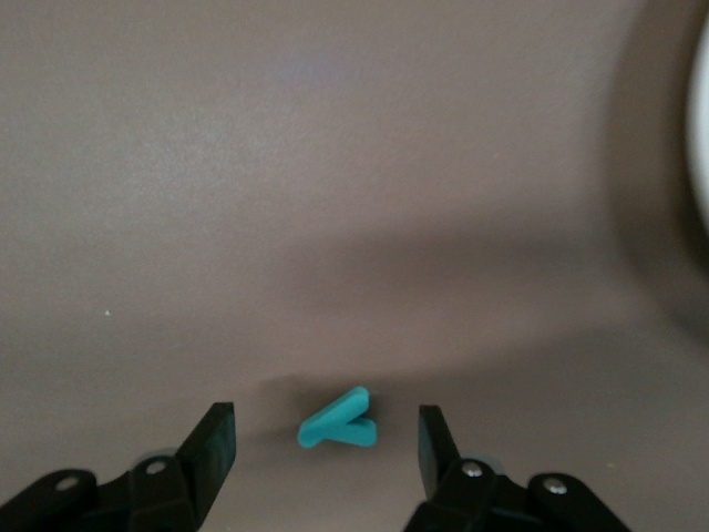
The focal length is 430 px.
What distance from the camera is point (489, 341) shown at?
0.177 metres

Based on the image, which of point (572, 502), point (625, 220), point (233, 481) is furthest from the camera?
point (233, 481)

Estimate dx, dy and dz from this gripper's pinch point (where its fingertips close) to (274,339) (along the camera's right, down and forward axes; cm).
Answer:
(-2.4, -2.9, 1.8)

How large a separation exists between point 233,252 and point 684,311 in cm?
18.4

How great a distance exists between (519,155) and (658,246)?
66 mm

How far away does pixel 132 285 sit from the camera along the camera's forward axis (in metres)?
0.181

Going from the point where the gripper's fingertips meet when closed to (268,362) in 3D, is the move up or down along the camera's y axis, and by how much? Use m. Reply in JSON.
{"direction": "up", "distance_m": 0.019}

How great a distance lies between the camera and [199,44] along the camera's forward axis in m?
0.166

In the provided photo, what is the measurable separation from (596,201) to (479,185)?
4.6 centimetres

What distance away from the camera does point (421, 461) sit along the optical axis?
14.3 centimetres

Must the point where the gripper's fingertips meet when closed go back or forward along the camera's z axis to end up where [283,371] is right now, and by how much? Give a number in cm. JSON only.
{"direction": "forward", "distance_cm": 2.0}

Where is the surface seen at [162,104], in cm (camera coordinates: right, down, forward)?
(-7.8, -6.5, 17.0)

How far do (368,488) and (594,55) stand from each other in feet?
0.651

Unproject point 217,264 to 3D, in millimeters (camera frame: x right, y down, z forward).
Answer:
(-58, -1, 178)

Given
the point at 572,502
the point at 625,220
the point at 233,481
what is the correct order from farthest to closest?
the point at 233,481
the point at 625,220
the point at 572,502

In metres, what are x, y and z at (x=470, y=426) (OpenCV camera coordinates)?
(0.048, 0.068, 0.183)

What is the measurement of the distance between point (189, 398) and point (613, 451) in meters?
0.184

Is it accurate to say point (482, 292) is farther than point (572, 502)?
Yes

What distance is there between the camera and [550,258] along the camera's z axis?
0.561 ft

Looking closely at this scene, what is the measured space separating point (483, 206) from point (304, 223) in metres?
0.072

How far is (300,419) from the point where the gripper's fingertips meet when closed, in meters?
0.027

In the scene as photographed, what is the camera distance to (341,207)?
17.3cm

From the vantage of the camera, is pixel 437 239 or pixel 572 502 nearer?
pixel 572 502

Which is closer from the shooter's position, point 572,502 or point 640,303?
point 572,502

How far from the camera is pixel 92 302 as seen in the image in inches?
7.21

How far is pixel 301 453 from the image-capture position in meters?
0.189

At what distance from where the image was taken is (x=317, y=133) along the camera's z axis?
0.169 metres
